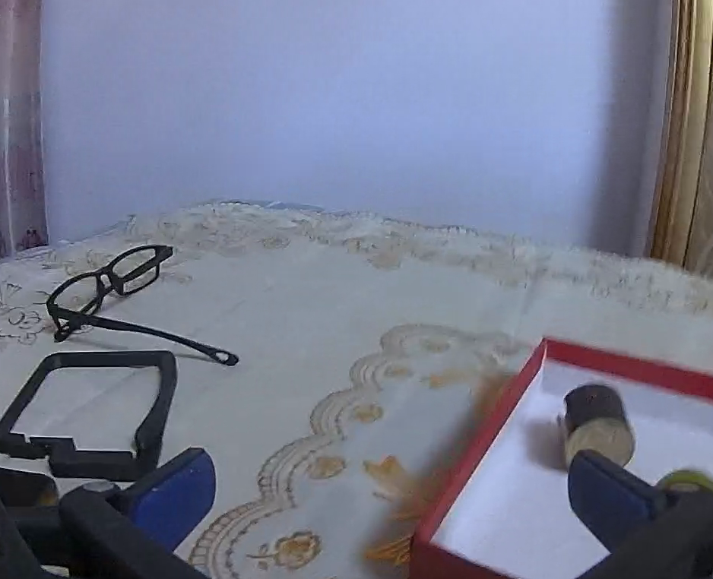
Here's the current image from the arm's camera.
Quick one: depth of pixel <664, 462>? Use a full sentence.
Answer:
In camera coordinates, pixel <664, 462> has a depth of 245 mm.
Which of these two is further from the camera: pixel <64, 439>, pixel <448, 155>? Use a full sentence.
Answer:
Between pixel <64, 439> and pixel <448, 155>, the greater distance from the camera belongs to pixel <448, 155>.
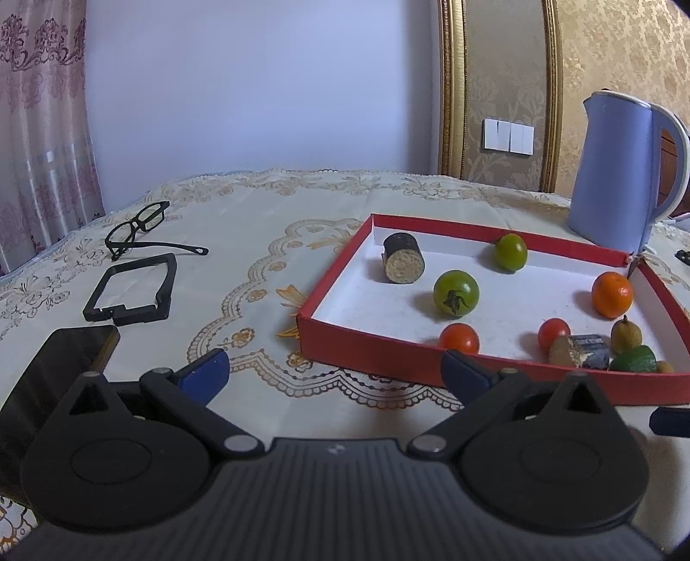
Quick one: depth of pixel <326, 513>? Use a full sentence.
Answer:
In camera coordinates, pixel <326, 513> has a depth of 39 mm.
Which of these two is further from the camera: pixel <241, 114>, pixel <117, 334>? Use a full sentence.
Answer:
Between pixel <241, 114> and pixel <117, 334>, the greater distance from the camera belongs to pixel <241, 114>.
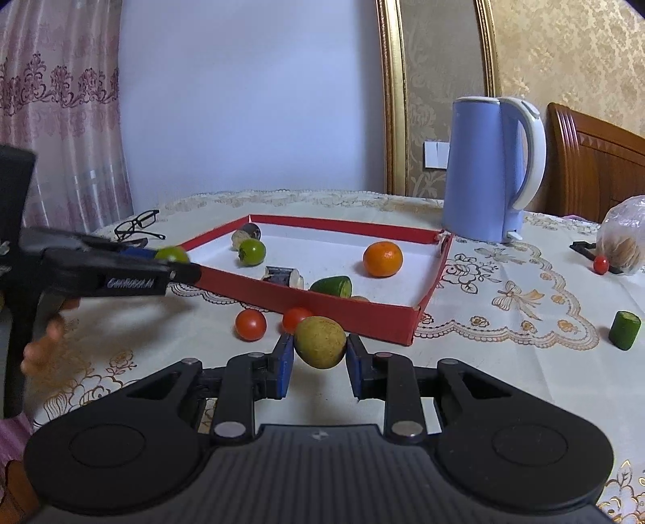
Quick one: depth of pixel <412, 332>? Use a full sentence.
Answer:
In camera coordinates, pixel <412, 332> has a depth of 220 mm.
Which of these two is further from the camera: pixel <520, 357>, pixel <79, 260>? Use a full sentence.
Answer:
Between pixel <520, 357> and pixel <79, 260>, the greater distance from the camera belongs to pixel <520, 357>.
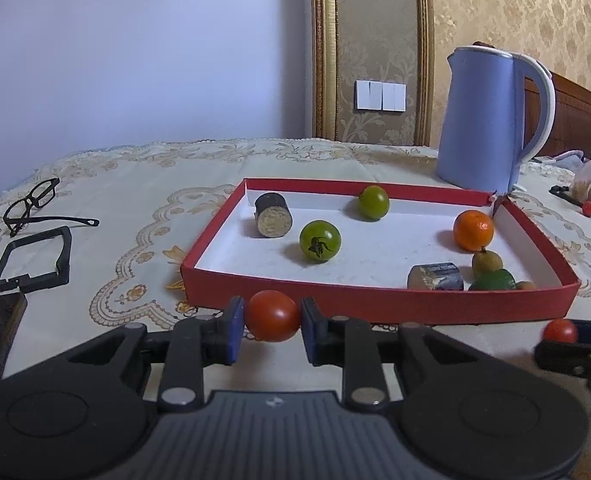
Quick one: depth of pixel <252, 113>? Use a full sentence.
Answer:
In camera coordinates, pixel <252, 113> has a depth of 945 mm.
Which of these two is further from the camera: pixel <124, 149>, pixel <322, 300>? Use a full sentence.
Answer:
Between pixel <124, 149> and pixel <322, 300>, the greater distance from the camera belongs to pixel <124, 149>.
